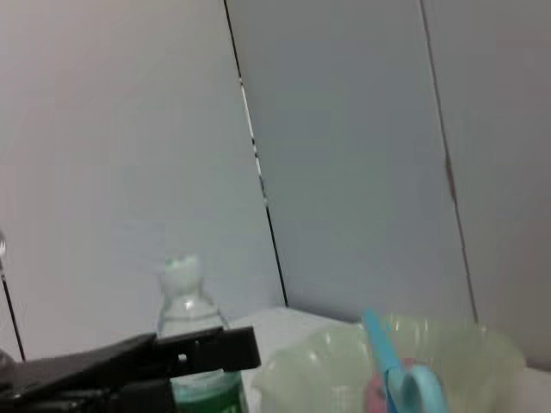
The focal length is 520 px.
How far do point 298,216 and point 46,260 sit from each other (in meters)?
0.364

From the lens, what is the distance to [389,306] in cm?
66.8

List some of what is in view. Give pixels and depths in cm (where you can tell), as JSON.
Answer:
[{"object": "scissors", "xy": [389, 357]}, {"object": "plate", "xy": [344, 361], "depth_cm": 51.3}, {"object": "bottle", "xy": [185, 292], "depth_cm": 38.0}]

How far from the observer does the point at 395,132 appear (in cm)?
59.1

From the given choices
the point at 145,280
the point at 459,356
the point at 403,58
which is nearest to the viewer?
the point at 459,356

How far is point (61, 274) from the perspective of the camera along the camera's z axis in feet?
2.403

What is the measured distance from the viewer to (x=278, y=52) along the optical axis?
0.757 metres

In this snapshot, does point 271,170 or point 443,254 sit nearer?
point 443,254

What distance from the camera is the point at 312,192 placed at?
761 millimetres

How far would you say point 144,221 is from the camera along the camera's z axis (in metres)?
0.784

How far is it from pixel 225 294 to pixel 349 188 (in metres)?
0.296

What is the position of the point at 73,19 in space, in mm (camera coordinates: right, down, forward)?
(-290, -264, 736)

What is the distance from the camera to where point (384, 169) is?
62.0 centimetres

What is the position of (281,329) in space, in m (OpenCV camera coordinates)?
(0.000, 0.177, 0.758)

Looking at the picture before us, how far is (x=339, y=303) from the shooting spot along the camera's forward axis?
76.5 centimetres

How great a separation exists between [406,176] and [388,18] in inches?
6.79

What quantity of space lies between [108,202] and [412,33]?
18.72 inches

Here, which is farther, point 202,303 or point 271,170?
point 271,170
